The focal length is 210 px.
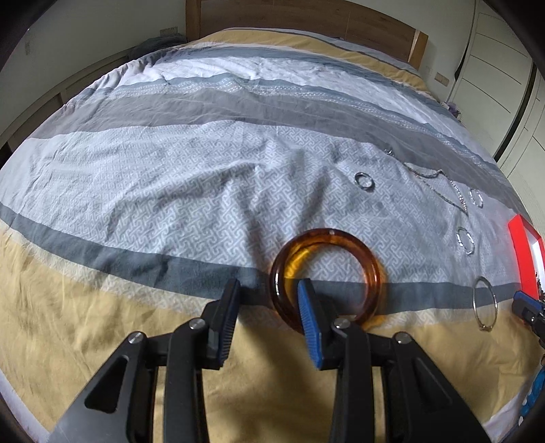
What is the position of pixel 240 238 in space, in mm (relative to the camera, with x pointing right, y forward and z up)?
(-20, 140, -6)

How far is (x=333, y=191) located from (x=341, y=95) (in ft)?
1.084

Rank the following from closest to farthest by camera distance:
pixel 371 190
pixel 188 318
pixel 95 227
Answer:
1. pixel 188 318
2. pixel 95 227
3. pixel 371 190

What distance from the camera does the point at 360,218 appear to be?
0.163m

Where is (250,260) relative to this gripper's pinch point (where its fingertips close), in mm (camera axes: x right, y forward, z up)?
(-12, 2, 15)

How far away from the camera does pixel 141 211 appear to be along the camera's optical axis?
0.479 ft

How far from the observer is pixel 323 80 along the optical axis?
17.09 inches

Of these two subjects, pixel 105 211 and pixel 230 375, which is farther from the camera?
pixel 105 211

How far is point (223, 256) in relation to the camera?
0.132 metres

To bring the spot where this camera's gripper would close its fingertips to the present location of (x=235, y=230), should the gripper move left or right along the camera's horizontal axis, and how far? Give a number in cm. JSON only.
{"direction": "left", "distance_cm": 2.3}

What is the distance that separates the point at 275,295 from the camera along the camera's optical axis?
11.9 centimetres

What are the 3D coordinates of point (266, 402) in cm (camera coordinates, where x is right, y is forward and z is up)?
(-0.2, 8.5, -9.5)

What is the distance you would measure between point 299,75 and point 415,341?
58.9 centimetres

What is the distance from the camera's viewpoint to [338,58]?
788 millimetres

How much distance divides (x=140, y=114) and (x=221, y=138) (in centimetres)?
18.2

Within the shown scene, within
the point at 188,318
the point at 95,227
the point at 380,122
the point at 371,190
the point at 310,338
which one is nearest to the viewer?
the point at 310,338

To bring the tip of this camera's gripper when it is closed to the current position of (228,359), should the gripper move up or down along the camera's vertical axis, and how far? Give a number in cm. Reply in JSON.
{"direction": "down", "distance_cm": 3.8}

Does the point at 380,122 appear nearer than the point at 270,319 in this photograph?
No

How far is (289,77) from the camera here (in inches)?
15.90

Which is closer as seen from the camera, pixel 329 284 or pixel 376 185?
pixel 329 284

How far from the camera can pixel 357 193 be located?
0.592 feet

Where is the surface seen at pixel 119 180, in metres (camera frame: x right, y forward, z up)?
(-0.149, 0.164, 0.048)

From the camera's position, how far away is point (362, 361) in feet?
0.183

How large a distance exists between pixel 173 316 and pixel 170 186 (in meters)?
0.106

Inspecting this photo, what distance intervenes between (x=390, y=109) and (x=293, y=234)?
1.528 ft

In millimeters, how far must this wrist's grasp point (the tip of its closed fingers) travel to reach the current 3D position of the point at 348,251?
61

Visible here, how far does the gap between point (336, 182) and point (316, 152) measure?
0.056 metres
